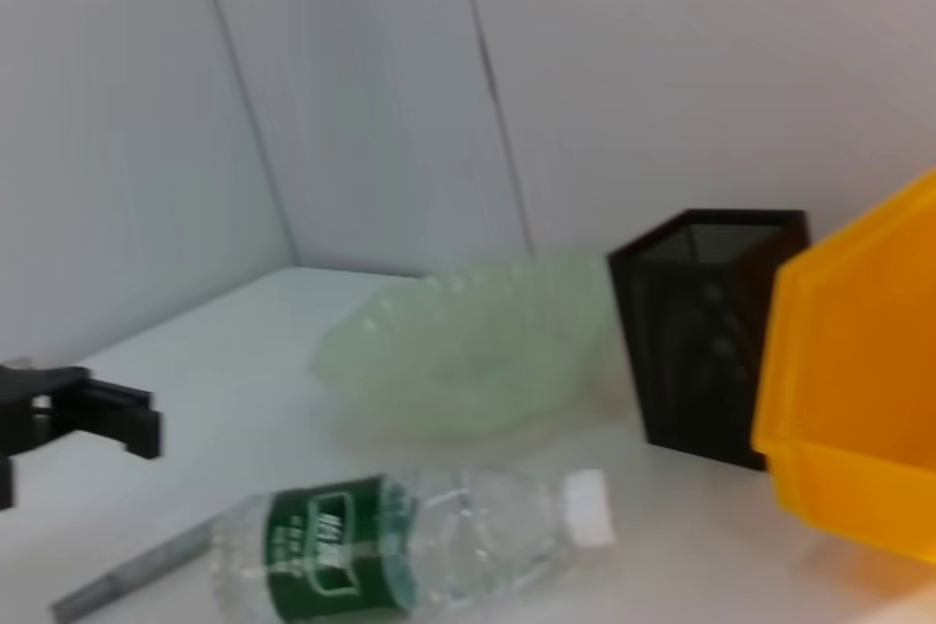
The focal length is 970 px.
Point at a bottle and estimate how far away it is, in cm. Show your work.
Location: (422, 544)
Opposite edges: (213, 563), (612, 530)
Apparent span = sqrt((612 - 213)^2 + (563 - 530)^2) = 400 px
Physical span ≈ 17.5 cm
Depth = focal length * physical span / apparent span = 970 * 17.5 / 400 = 42.4 cm
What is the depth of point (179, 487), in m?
0.625
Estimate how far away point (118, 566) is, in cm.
52.0
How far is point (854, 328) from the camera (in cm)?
40.4
